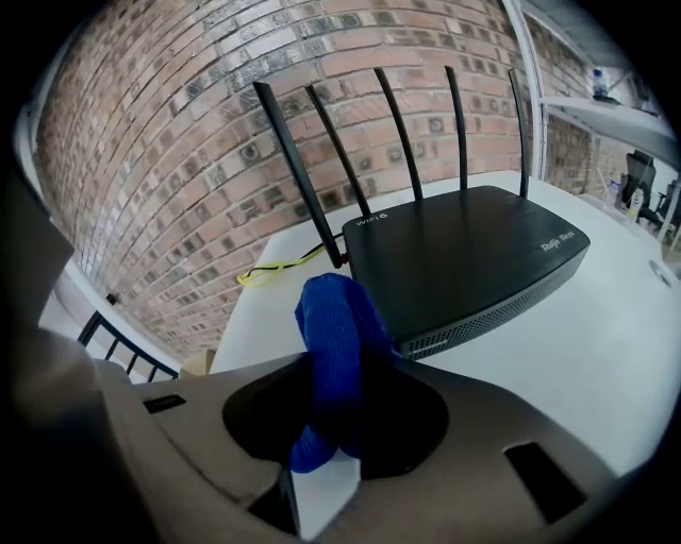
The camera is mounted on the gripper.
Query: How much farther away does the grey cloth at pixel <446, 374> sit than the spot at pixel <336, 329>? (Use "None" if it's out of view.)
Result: None
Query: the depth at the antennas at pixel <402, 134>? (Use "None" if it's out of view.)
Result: Maybe 6.4 inches.
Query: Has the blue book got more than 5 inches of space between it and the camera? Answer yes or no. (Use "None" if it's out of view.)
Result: None
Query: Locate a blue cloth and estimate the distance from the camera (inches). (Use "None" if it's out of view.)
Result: <332, 351>, 3.4 inches
